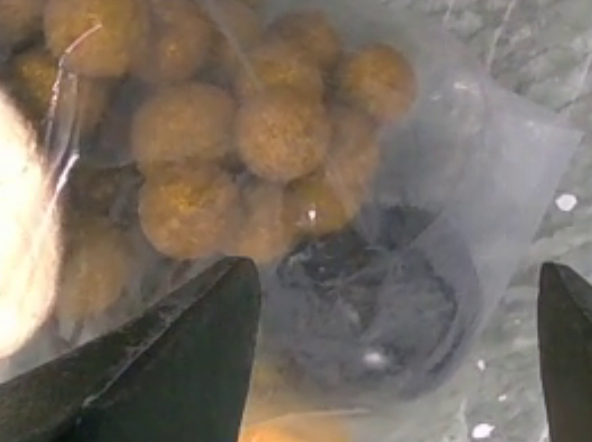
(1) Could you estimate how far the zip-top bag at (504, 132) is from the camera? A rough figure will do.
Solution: 30 centimeters
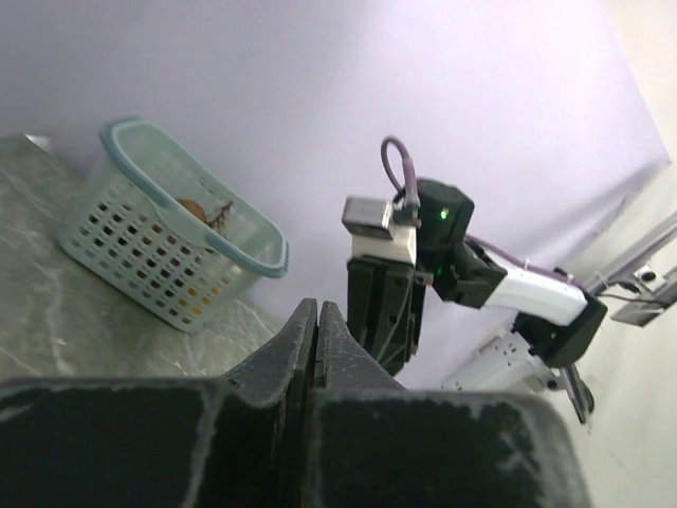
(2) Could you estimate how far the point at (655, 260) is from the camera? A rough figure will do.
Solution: 99 centimeters
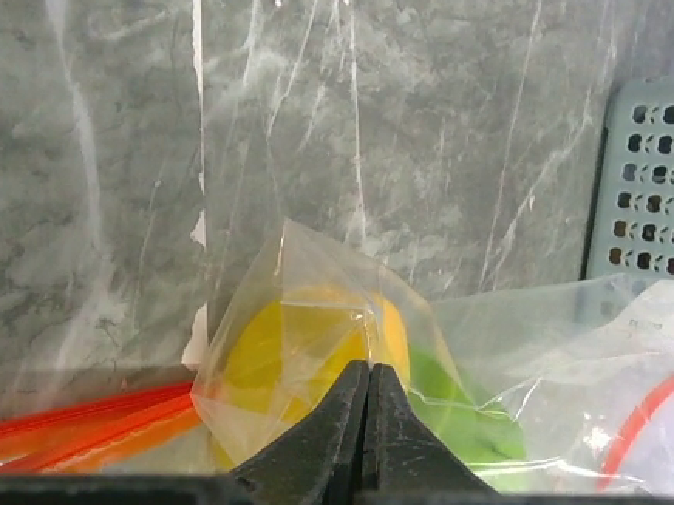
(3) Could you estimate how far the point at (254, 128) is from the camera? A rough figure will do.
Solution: 20 centimeters
